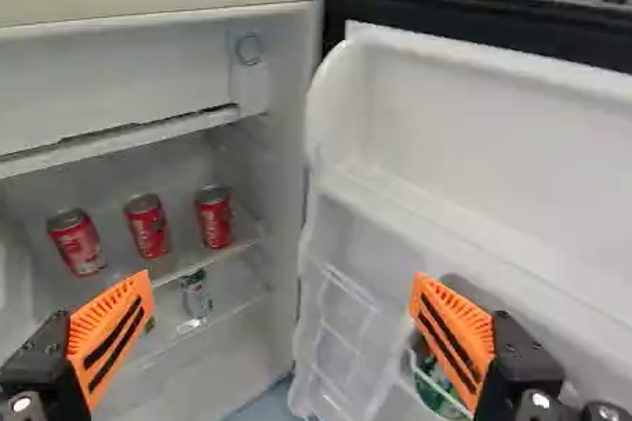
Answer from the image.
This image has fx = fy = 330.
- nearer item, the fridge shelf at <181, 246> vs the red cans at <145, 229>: the red cans
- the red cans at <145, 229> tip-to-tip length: 11 cm
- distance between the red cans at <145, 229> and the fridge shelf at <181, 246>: 10 cm
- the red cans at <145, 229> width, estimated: 5 cm
